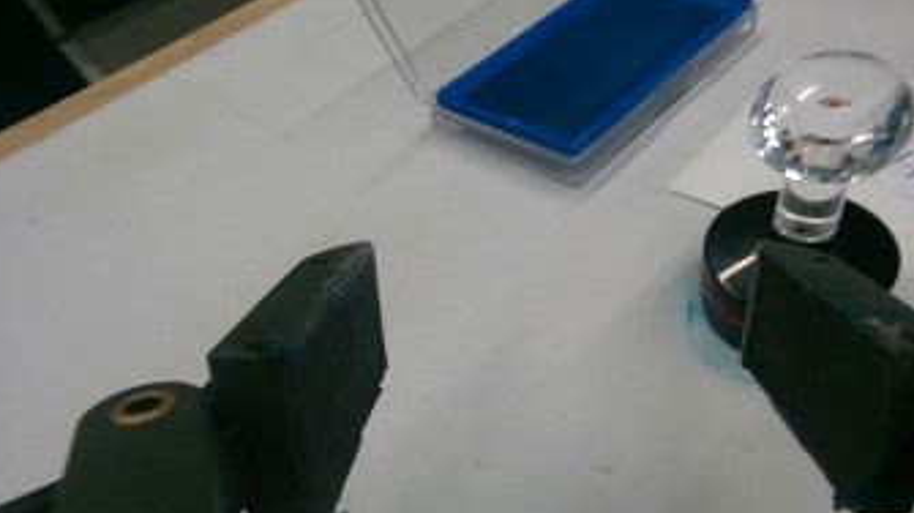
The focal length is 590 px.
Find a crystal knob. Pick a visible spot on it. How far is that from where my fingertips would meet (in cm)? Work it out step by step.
Where the fingertips would meet: pixel (561, 297), depth ≈ 10.8 cm
Crystal knob: pixel (833, 107), depth ≈ 12.8 cm
Forward = object depth - fingertip depth = 12.8 - 10.8 = 2.0 cm
Right of the fingertips ≈ 6.0 cm
Down from the fingertips ≈ -4.2 cm
Distance = √(forward² + right² + down²) = √(2.0² + 6.0² + (-4.2)²) = 7.6 cm
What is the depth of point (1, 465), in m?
0.195
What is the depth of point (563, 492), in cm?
15.8
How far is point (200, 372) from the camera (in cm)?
20.5
